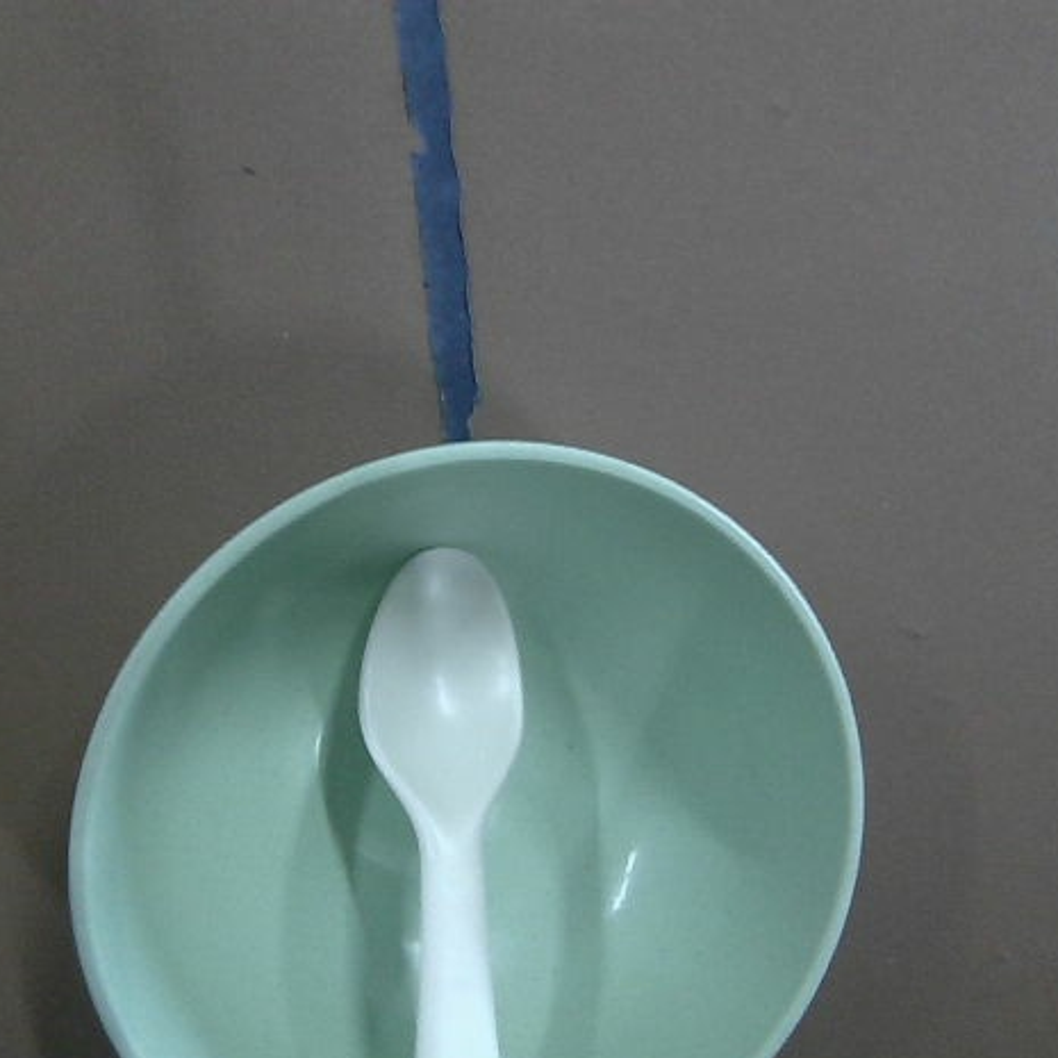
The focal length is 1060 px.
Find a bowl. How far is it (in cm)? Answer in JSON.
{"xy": [217, 890], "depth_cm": 19.4}
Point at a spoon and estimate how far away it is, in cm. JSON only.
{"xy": [442, 708], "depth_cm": 20.3}
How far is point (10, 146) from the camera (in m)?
0.198
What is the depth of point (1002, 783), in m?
0.265
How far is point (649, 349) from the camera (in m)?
0.232
